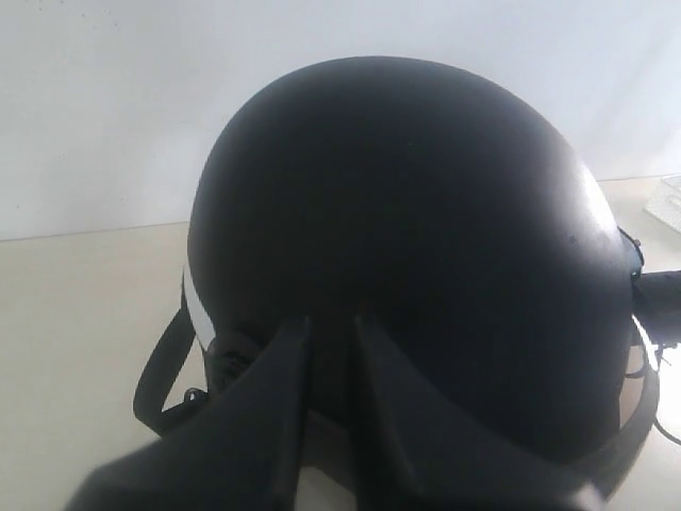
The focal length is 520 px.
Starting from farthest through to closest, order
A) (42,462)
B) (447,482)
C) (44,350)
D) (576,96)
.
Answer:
(576,96), (44,350), (42,462), (447,482)

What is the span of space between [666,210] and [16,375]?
51.06 inches

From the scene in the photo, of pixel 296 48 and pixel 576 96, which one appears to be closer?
pixel 296 48

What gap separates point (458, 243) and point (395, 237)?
21mm

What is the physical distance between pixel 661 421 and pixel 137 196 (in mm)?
733

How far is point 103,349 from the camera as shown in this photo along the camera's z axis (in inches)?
21.62

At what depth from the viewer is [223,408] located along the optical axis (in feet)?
0.24

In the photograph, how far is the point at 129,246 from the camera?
0.69 m

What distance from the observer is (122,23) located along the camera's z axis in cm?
52.5

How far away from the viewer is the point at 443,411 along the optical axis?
0.08m

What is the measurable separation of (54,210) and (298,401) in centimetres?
63.7

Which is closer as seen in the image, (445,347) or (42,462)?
(445,347)

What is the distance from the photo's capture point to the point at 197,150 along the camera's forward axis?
2.188 ft

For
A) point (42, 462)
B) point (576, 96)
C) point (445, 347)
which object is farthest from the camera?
point (576, 96)

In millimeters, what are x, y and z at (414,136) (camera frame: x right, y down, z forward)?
(27, -34, 185)

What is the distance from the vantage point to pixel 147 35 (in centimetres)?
54.4

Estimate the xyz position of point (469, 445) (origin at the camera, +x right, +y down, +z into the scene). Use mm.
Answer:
(16, 27, 66)

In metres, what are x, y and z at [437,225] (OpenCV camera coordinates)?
(0.033, -0.002, 0.173)

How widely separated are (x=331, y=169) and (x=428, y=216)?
0.122ft

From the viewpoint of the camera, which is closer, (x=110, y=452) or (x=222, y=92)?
(x=110, y=452)

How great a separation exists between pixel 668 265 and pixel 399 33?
0.73 metres

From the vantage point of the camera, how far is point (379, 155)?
18.1cm

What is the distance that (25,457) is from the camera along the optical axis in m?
0.44
